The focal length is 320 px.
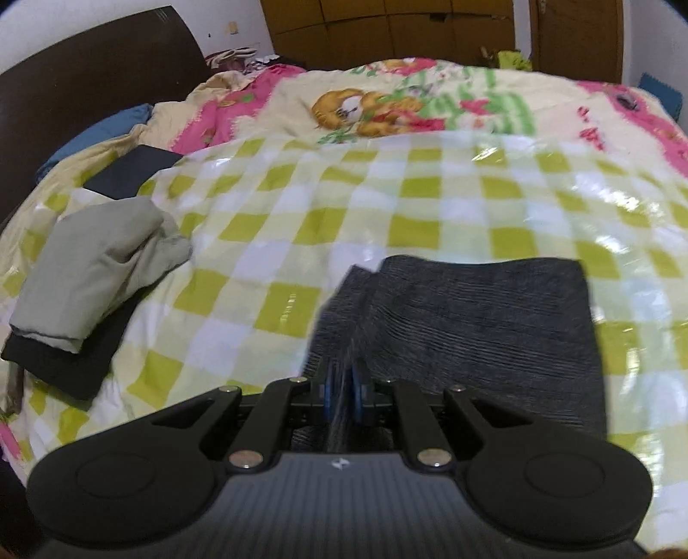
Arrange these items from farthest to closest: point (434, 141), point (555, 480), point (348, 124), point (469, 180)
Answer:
1. point (348, 124)
2. point (434, 141)
3. point (469, 180)
4. point (555, 480)

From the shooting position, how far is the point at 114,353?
0.306m

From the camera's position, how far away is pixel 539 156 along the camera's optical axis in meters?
0.419

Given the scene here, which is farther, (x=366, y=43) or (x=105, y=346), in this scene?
(x=366, y=43)

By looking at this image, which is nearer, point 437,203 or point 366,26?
point 437,203

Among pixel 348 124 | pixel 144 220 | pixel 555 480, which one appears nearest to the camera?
pixel 555 480

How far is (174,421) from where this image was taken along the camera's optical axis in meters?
0.071

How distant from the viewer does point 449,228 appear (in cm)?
33.1

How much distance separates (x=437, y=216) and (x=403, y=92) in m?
0.582

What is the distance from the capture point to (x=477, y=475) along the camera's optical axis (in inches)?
1.97

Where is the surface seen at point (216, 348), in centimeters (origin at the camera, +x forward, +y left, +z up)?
(28.6, 11.9, -5.6)

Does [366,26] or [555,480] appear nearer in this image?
[555,480]

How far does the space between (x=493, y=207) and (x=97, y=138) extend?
35.18 inches

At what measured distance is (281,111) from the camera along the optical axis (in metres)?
0.752

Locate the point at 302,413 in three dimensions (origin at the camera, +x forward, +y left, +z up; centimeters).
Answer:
(8.8, 1.1, -3.6)

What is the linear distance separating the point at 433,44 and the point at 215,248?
203.8 centimetres

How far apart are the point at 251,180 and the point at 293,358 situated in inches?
13.28

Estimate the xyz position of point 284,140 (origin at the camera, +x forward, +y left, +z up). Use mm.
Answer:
(545, 105, 278)

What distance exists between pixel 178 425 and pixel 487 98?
2.837 feet

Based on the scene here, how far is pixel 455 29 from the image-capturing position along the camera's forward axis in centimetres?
141.1

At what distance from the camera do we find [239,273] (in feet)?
1.125

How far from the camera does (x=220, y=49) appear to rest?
1328 millimetres

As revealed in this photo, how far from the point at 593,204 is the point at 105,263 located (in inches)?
24.77
